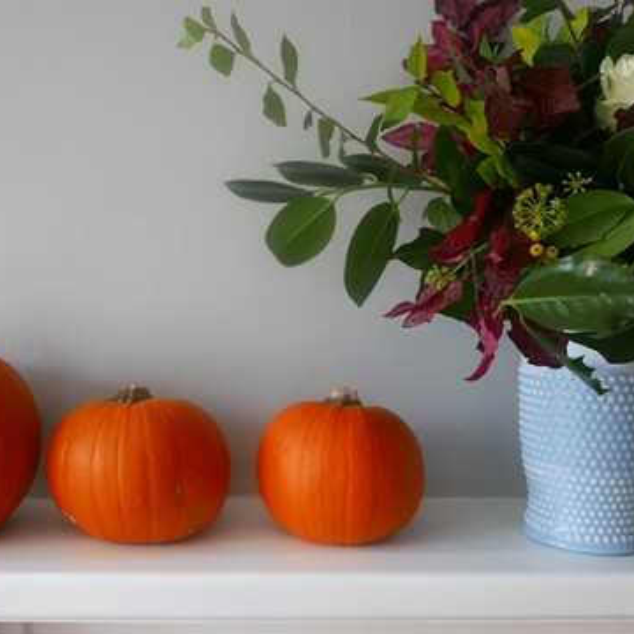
What depth does the camera see the blue hobnail vase at? Report lengths in cm.
69.4 cm
hey which is further back, the leafy stem at (310,104) or the green leaf at (583,296)
the leafy stem
The burgundy leaf at (493,298) — depth? Report lengths in cm.
63.3 cm
distance camera the spot at (331,465)
Report lengths in cm.
71.6 cm
Could you work out the distance between the blue hobnail vase at (589,455) and the leafy stem at (310,104)? Report lengths in cm.
33.4 cm
Say whether the spot at (254,402) sits closer to the lens than the spot at (601,501) does. True or false?
false
